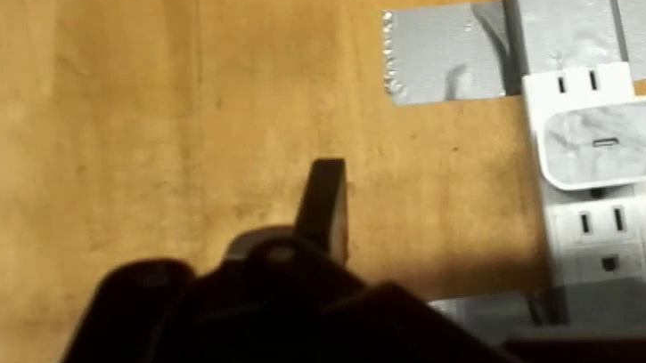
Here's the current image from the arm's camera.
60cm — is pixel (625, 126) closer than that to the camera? Yes
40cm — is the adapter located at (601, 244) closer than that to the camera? Yes
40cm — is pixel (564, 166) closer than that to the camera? Yes
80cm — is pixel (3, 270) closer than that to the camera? Yes
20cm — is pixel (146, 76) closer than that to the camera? No
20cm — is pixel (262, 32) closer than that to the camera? No
